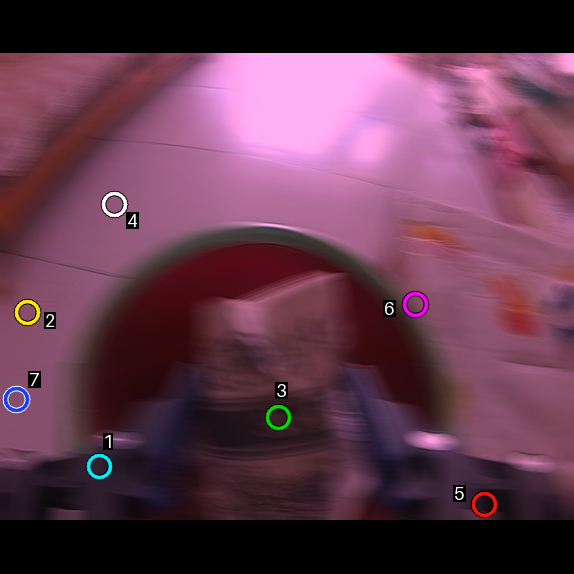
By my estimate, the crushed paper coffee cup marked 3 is eighty-nine millimetres from the camera.
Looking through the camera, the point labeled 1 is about sixty-two millimetres away.
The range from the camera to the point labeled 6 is two hundred ninety-one millimetres.
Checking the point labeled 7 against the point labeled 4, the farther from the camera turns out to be the point labeled 4.
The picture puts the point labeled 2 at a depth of six hundred sixty millimetres.
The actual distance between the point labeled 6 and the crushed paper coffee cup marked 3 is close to two hundred thirty-two millimetres.
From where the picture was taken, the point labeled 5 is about sixty millimetres away.
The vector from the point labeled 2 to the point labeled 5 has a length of eight hundred ninety-one millimetres.
